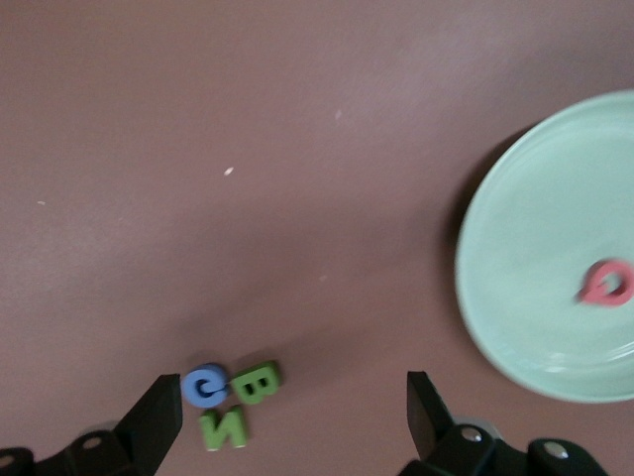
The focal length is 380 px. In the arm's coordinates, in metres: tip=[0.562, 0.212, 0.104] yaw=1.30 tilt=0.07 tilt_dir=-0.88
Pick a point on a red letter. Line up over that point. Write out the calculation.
Red letter: pixel (605, 283)
Going straight down, the gripper lands at: (308, 296)
Error right in the picture ≈ 0.206 m
Error up in the picture ≈ 0.008 m
Picture right, in the arm's axes = (cos(yaw), sin(yaw)) = (cos(1.30), sin(1.30)) = (0.267, 0.964)
Picture up, in the arm's axes = (-sin(yaw), cos(yaw)) = (-0.964, 0.267)
Move = error right × picture right + error up × picture up = 0.206 × (0.267, 0.964) + 0.008 × (-0.964, 0.267) = (0.047, 0.201) m
Target = tip + move = (0.562, 0.212) + (0.047, 0.201) = (0.609, 0.413) m
Length of the move = √(0.047² + 0.201²) = 0.206 m
Lined up before the move (within 0.02 m)? 0.206 ≥ 0.02, so no
